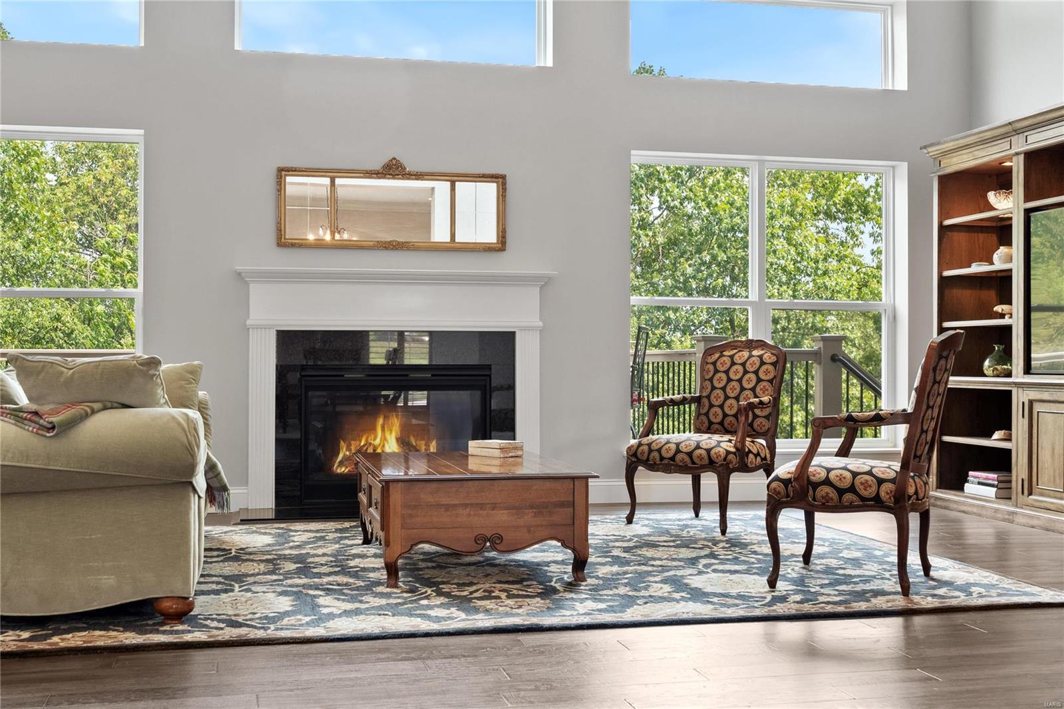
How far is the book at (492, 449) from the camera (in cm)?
607.5
